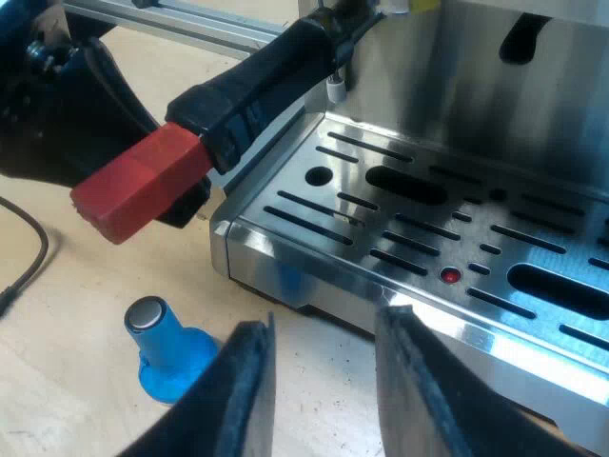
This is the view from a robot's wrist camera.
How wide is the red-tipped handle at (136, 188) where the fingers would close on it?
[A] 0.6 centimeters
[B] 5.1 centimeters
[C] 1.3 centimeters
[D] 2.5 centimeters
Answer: D
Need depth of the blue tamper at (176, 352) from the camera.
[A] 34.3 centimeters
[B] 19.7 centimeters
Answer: A
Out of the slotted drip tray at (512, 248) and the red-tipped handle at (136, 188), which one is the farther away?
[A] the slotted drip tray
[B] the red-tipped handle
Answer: A
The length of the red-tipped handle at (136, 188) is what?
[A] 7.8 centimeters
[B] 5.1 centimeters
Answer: B
